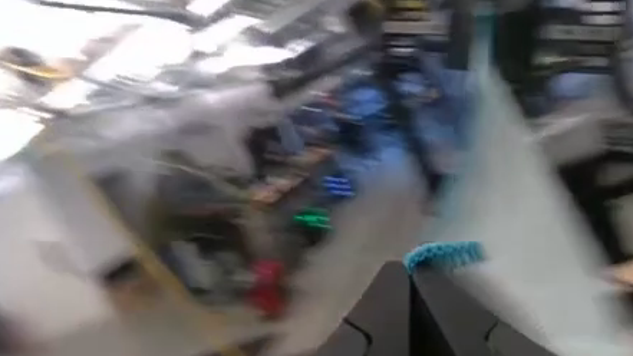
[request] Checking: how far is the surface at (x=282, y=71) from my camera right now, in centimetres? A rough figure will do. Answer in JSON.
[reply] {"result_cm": 517}
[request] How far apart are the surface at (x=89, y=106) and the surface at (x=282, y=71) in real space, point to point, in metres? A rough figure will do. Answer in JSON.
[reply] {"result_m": 2.02}
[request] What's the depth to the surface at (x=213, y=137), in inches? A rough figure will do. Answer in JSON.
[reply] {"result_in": 205}
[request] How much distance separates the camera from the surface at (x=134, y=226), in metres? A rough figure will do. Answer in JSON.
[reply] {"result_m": 5.18}
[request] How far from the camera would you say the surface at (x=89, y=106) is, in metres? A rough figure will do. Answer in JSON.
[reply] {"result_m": 5.10}
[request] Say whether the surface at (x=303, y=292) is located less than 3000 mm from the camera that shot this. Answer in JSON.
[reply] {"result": false}
